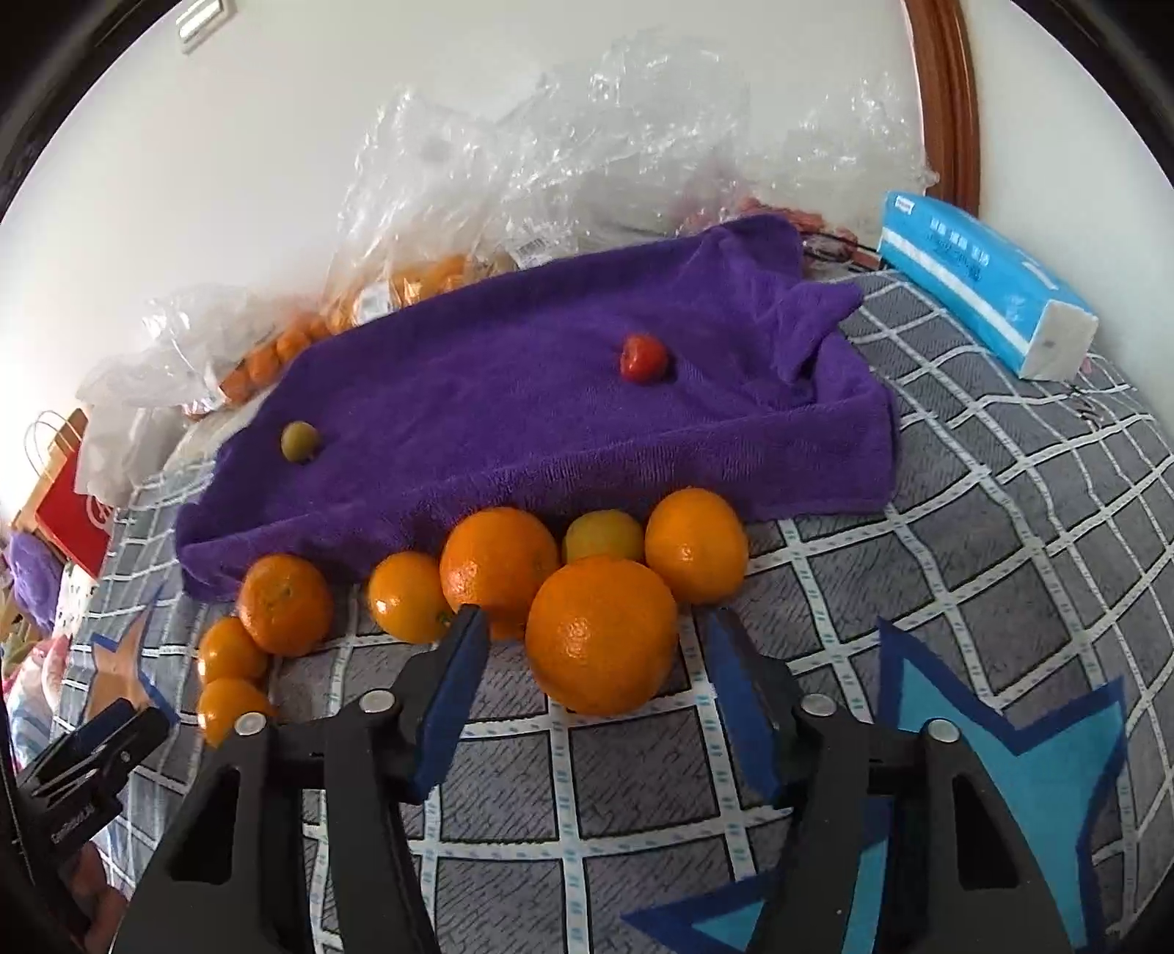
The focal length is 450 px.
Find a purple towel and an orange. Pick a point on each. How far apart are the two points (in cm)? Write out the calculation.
Purple towel: pixel (486, 395), depth ≈ 23.4 cm
Orange: pixel (601, 630), depth ≈ 10.4 cm
Gap in the image plane ≈ 10.5 cm
Depth gap = 23.4 − 10.4 = 13.0 cm
Distance = √(gap in the image plane² + depth gap²) = √(10.5² + 13.0²) = 16.7 cm
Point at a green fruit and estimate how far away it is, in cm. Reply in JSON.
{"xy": [299, 439], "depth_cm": 22.5}
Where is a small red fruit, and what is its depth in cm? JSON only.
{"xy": [646, 359], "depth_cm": 20.0}
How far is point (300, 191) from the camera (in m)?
0.324
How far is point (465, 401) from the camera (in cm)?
23.6
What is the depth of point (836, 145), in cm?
26.9
